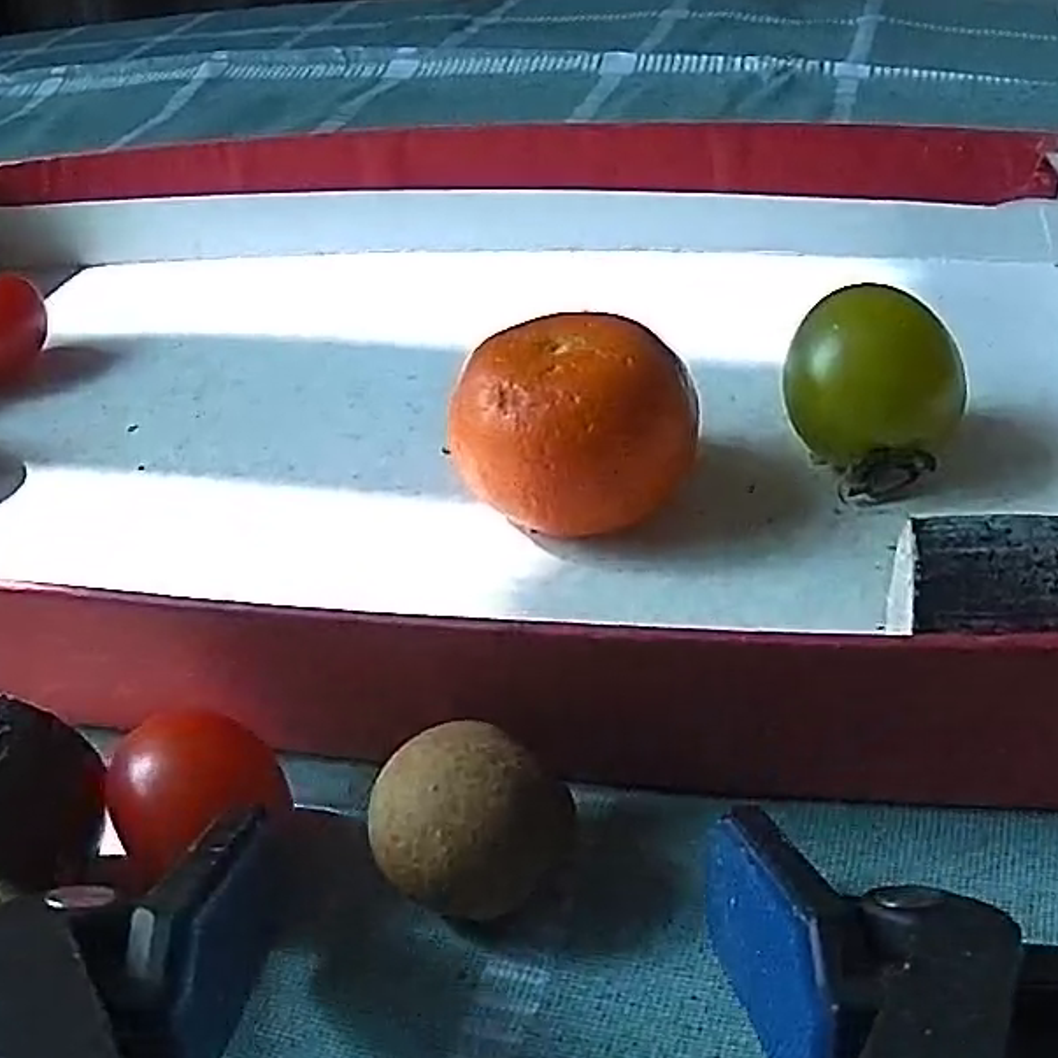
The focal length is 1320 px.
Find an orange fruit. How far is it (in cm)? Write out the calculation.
Position in the image: (571, 416)
Edge pixels: (448, 425), (697, 425)
Size in the image = 697 − 448 = 249 px
True size ≈ 4.4 cm
Distance = focal length × true size ÷ size in the image = 1320 × 4.4 ÷ 249 = 23.3 cm
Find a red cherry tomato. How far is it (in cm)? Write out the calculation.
Position in the image: (179, 772)
Edge pixels: (113, 821), (261, 740)
Size in the image = √((261 − 113)² + (821 − 740)²) = 169 px
True size ≈ 2.3 cm
Distance = focal length × true size ÷ size in the image = 1320 × 2.3 ÷ 169 = 18.0 cm
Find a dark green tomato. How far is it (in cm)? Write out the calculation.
Position in the image: (872, 376)
Edge pixels: (785, 387), (960, 358)
Size in the image = √((960 − 785)² + (387 − 358)²) = 177 px
True size ≈ 3.3 cm
Distance = focal length × true size ÷ size in the image = 1320 × 3.3 ÷ 177 = 24.6 cm
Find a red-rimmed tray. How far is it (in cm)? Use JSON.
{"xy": [220, 502], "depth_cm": 25.9}
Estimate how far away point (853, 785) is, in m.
0.173
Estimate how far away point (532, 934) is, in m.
0.167
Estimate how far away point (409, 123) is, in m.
0.459
